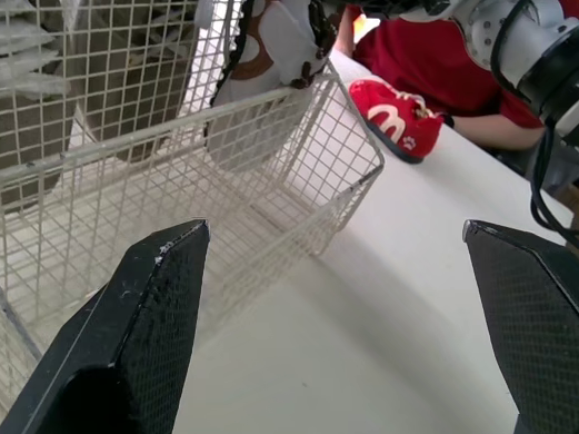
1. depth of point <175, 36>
Around 0.254 metres.
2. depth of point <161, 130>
Around 0.192 metres.
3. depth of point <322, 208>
Around 0.274 metres.
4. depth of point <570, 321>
Around 0.065 metres.
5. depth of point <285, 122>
Around 0.294 metres.
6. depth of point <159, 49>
Around 0.257 metres.
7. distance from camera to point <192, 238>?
Around 0.089 metres.
